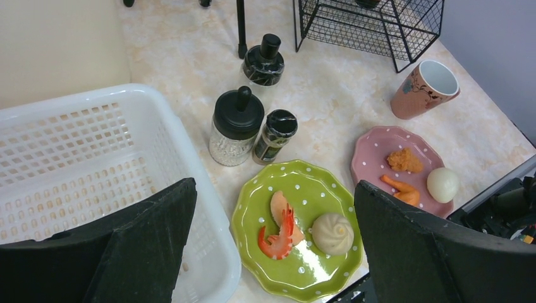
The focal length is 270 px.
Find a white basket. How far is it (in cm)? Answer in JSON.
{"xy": [97, 149], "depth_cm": 34.9}
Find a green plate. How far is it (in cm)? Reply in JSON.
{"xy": [310, 276], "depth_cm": 36.8}
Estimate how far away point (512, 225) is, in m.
0.476
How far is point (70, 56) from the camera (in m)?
0.304
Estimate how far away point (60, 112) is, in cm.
28.9
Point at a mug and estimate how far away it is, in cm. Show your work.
Location: (428, 88)
Edge pixels: (412, 70), (431, 108)
Size in pixels = sqrt((431 - 412)^2 + (108 - 70)^2) = 42 px
Real size: about 7.7 cm
Depth = focal length * real size / size in pixels = 270 * 7.7 / 42 = 49.5 cm
